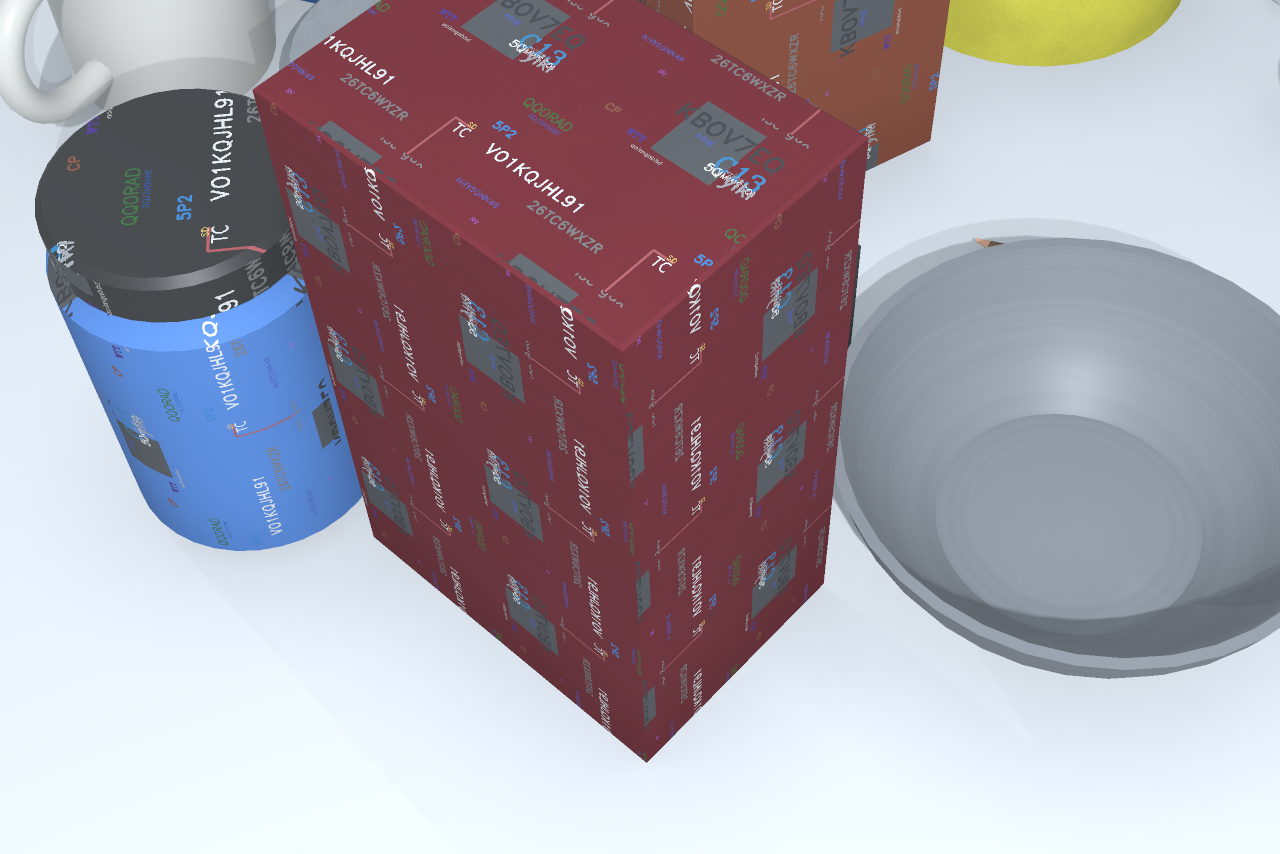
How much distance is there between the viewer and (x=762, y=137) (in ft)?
1.138

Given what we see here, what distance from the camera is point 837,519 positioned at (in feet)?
1.613

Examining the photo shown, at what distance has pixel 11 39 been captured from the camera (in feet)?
1.728

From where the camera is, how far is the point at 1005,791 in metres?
0.444

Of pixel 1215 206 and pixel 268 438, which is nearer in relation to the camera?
pixel 268 438

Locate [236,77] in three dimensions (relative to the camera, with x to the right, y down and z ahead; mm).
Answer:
(-129, -112, 587)

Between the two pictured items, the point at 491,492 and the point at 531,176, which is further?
the point at 491,492

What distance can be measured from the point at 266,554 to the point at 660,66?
0.647 ft

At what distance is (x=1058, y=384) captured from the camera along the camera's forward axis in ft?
1.653

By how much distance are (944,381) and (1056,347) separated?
33 mm

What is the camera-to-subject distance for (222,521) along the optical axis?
18.61 inches

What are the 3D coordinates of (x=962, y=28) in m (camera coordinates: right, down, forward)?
(0.103, -0.127, 0.587)

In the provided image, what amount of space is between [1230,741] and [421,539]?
8.12 inches

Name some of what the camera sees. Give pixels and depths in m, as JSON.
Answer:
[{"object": "box", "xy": [579, 328], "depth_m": 0.325}]

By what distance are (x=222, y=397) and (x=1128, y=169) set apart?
29.0 centimetres

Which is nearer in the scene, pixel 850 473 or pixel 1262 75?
pixel 850 473

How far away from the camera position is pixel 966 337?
49.8 centimetres

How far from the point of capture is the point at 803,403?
1.303 ft
